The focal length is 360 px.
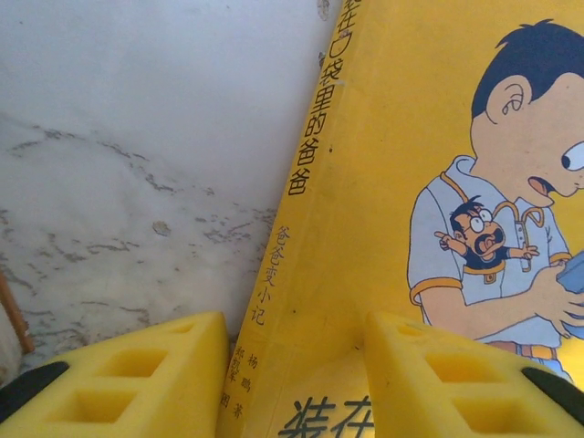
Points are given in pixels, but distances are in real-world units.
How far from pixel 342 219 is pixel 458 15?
6.8 cm

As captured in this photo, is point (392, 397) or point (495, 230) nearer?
point (392, 397)

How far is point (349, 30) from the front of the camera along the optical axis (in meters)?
0.090

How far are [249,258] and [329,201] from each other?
2.6 centimetres

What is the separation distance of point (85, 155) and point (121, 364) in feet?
0.140

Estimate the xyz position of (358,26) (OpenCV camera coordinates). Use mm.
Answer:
(17, -48, 89)

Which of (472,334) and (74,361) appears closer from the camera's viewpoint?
(74,361)

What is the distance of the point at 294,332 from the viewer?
0.086 meters

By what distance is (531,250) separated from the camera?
0.115 m

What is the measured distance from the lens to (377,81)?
91 mm

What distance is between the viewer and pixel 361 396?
0.315 feet

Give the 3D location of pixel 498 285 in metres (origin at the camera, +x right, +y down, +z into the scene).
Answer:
(0.065, 0.021, 0.110)

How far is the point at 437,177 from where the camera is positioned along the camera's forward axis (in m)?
0.101

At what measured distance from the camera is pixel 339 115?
8.7 centimetres

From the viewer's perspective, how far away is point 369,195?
0.302 ft

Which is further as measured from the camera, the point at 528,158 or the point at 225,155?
the point at 528,158
